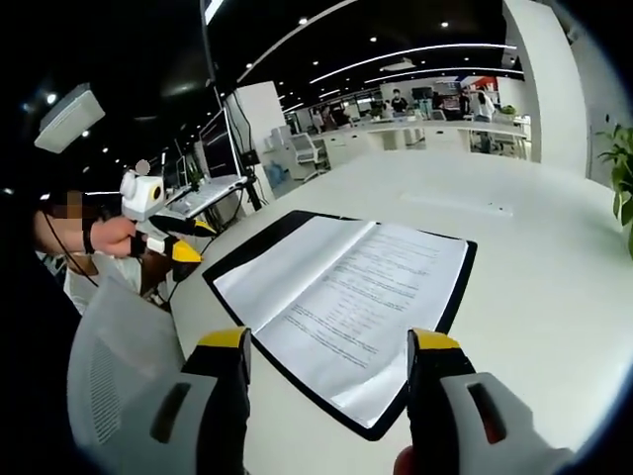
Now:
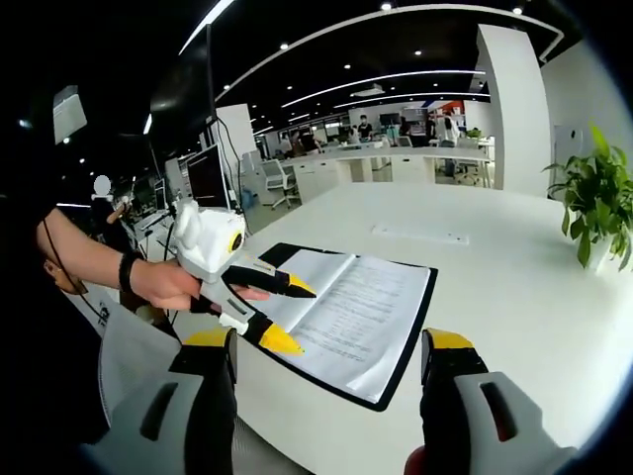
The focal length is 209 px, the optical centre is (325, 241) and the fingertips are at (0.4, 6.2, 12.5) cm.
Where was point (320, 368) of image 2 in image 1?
[306, 368]
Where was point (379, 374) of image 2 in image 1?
[381, 388]
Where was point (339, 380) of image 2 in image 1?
[326, 389]
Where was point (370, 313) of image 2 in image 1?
[385, 296]
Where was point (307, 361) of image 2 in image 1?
[291, 355]
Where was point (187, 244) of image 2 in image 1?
[127, 196]
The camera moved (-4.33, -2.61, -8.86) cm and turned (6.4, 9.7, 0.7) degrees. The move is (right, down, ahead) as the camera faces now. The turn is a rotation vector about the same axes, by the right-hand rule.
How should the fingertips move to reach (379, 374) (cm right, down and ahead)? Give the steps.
Match in image 1: (381, 388)
Lens distortion: large, but it has little effect on this depth
Without the rotation = (381, 388) rotated by (-6.4, -9.7, -0.7) degrees = (350, 420)
Disparity in y = 420 − 374 = 46 px
Pixels from centre = 420 − 241 = 179 px
Depth = (focal length × move down − pixels from centre × move ahead) ÷ disparity = (209 × (-2.61) − 179 × (-8.86)) ÷ 46 = (-545.49 − (-1585.94)) ÷ 46 = 1040.45 ÷ 46 = 22.6 cm
Right of the camera ≈ 7.0 cm
Down from the camera ≈ 17.3 cm
From the fingertips = (right, down, depth) − fingertips = (7.0, 17.3, 22.6) − (0.4, 6.2, 12.5) = (6.6, 11.1, 10.1) cm
Would closing now pinch that exact spot? no
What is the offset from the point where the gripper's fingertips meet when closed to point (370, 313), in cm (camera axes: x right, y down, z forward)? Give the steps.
Match in image 1: (385, 296)
Lens distortion: small
Without the rotation = (385, 296) rotated by (-6.4, -9.7, -0.7) degrees = (350, 319)
Disparity in x = 350 − 370 = -20 px
Pixels from centre = 350 − 325 = 25 px
Depth = (focal length × move right − pixels from centre × move ahead) ÷ disparity = (209 × (-4.33) − 25 × (-8.86)) ÷ (-20) = (-904.97 − (-221.5)) ÷ (-20) = -683.47 ÷ (-20) = 34.2 cm
Right of the camera ≈ 7.8 cm
Down from the camera ≈ 12.4 cm
From the fingertips = (right, down, depth) − fingertips = (7.8, 12.4, 34.2) − (0.4, 6.2, 12.5) = (7.4, 6.2, 21.7) cm
Would closing now pinch that exact spot? no
